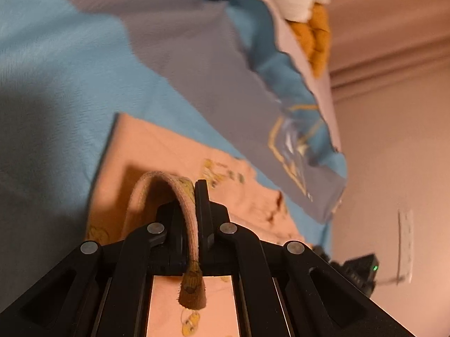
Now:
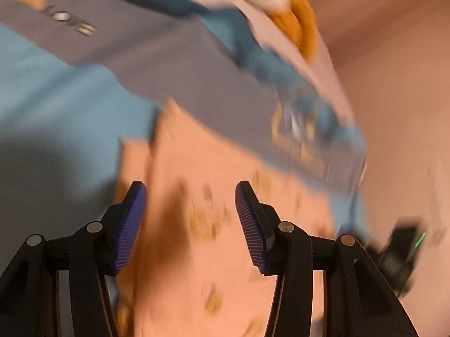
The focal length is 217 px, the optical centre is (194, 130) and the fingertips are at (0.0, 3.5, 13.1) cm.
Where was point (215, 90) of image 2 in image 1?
[224, 84]
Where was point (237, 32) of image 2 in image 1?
[259, 29]
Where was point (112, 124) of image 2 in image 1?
[108, 91]
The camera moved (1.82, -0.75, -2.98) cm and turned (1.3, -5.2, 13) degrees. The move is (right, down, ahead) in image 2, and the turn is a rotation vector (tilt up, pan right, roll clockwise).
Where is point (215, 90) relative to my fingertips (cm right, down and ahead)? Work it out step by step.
In image 1: (224, 84)
Lens distortion: small
With the camera's turn undone = (224, 84) rotated by (-1.3, 5.2, -13) degrees = (233, 81)
Parallax in x = 233 − 215 = 18 px
Pixels from centre = 233 − 194 = 39 px
Depth = (focal length × move right − pixels from centre × move ahead) / parallax = (217 × 1.82 − 39 × (-2.98)) / 18 = (394.94 − (-116.22)) / 18 = 511.16 / 18 = 28.4 cm
Right of the camera ≈ 2.7 cm
Down from the camera ≈ -5.4 cm
From the fingertips = (right, down, depth) − fingertips = (2.7, -5.4, 28.4) − (0.0, 3.5, 13.1) = (2.7, -8.9, 15.3) cm
Would the fingertips close on that exact spot? no
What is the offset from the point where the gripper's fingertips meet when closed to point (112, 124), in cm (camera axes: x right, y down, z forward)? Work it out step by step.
In image 1: (108, 91)
Lens distortion: too large to triangulate
Estimated depth ≈ 17.1 cm
Right of the camera ≈ -6.8 cm
Down from the camera ≈ -0.5 cm
From the fingertips = (right, down, depth) − fingertips = (-6.8, -0.5, 17.1) − (0.0, 3.5, 13.1) = (-6.8, -4.0, 4.0) cm
Would the fingertips close on that exact spot? no
